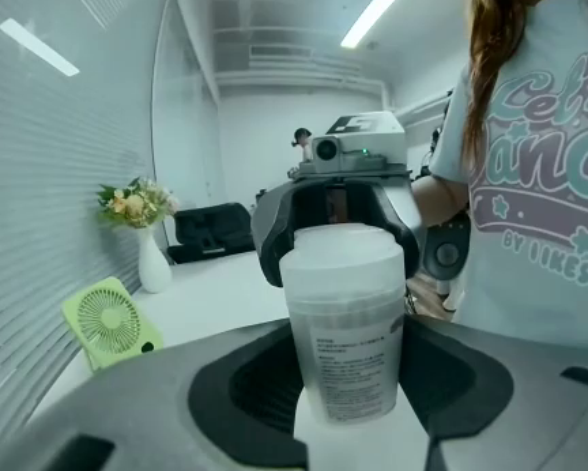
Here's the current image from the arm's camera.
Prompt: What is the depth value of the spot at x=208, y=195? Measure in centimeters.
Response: roughly 194.9 cm

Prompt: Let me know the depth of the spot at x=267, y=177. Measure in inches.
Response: roughly 124.5 in

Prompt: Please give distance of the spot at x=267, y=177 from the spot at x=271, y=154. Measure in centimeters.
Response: roughly 37.5 cm

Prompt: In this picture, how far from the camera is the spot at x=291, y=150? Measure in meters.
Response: roughly 3.176 m

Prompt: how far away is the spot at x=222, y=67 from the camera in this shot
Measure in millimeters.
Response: roughly 2487 mm

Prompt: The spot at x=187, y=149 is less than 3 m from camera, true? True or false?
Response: true

